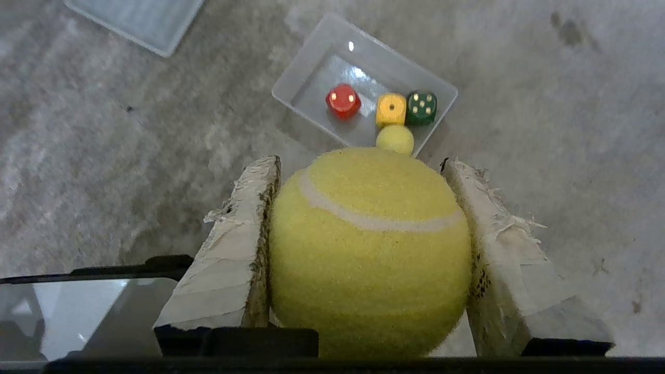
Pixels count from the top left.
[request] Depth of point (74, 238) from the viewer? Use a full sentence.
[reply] Looking through the camera, point (74, 238) is about 664 mm away.
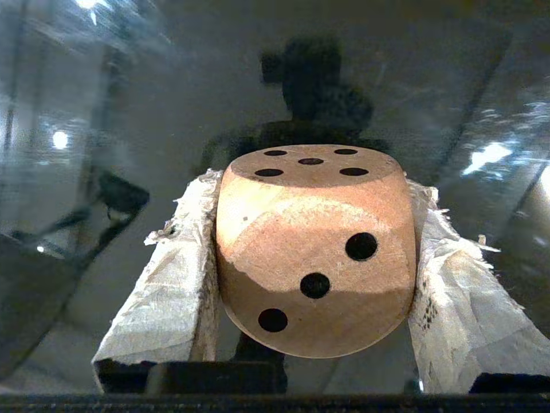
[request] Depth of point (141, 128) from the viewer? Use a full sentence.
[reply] Looking through the camera, point (141, 128) is about 151 mm away.
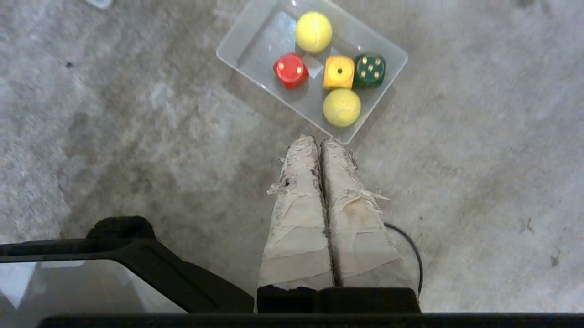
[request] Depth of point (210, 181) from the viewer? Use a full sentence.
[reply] Looking through the camera, point (210, 181) is about 568 mm away.
